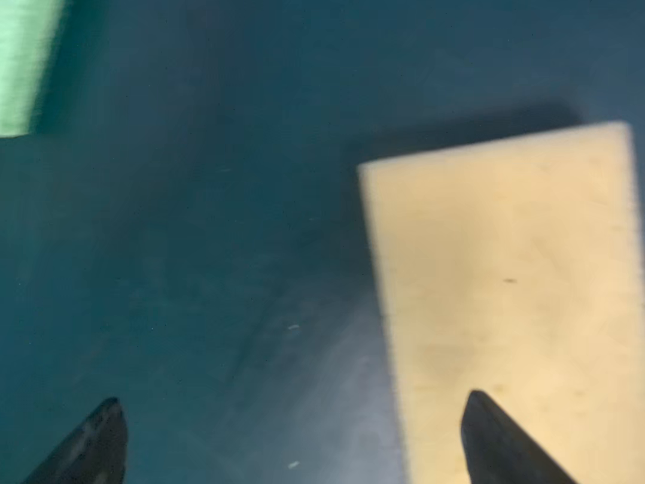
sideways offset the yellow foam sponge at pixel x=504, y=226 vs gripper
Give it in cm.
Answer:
6.5 centimetres right
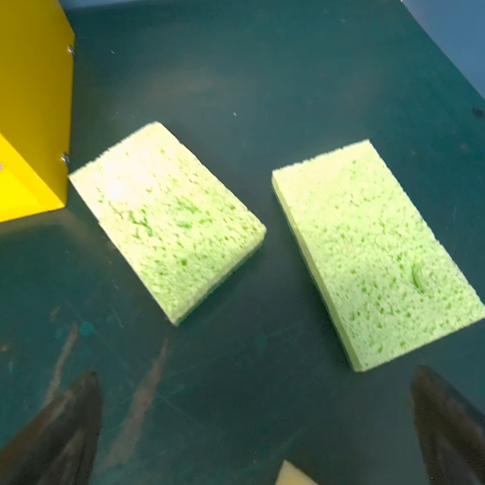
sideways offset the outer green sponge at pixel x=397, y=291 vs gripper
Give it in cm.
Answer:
7.9 centimetres right
